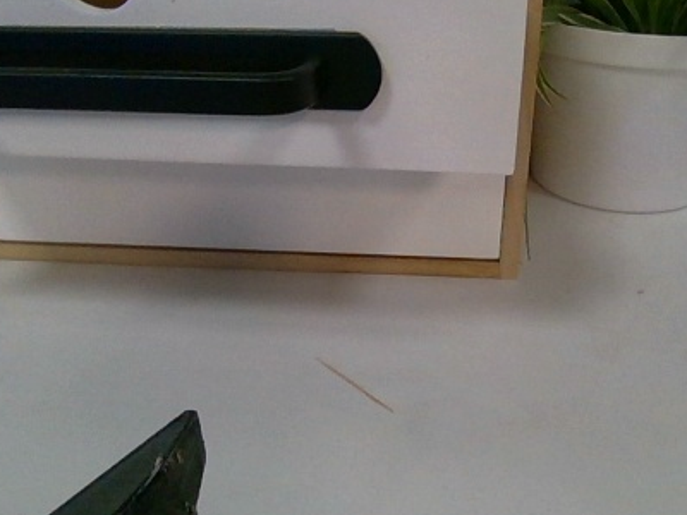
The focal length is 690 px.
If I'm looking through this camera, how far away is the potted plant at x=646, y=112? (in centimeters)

Around 44.7 centimeters.

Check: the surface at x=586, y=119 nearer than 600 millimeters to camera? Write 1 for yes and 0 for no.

1

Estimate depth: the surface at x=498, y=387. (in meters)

Roughly 0.341 meters from the viewpoint.

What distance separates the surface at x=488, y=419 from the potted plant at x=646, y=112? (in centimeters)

About 25.6 centimeters, straight-line.

